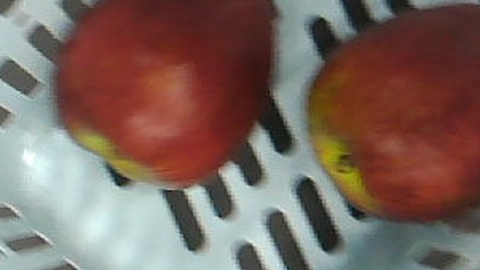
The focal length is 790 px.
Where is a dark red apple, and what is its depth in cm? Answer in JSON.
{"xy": [165, 71], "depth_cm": 25.9}
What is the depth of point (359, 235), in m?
0.322
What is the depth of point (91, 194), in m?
0.323
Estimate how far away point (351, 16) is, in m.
0.332
